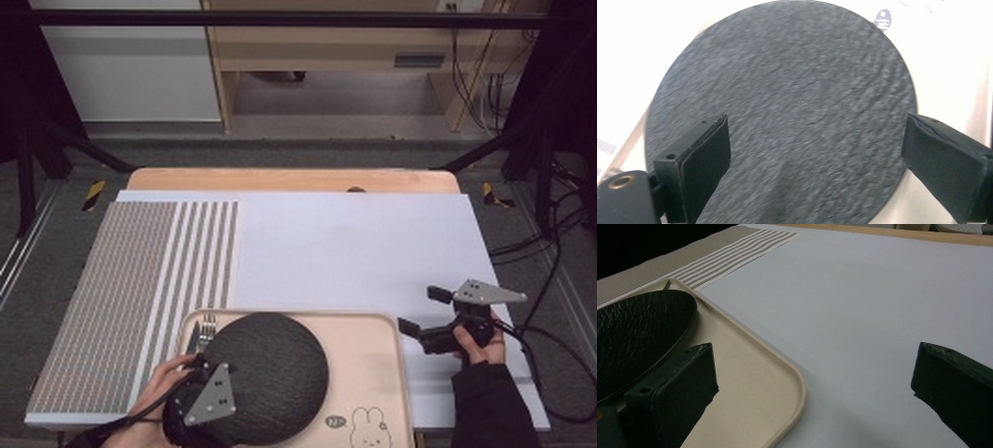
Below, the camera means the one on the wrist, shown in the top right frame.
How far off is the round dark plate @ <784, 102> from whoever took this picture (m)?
0.167
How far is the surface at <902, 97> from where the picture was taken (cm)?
15.5
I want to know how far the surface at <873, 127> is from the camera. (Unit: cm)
15.1
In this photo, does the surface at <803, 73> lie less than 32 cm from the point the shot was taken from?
Yes
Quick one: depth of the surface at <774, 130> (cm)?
15.9
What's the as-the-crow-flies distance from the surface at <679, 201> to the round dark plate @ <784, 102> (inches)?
4.5
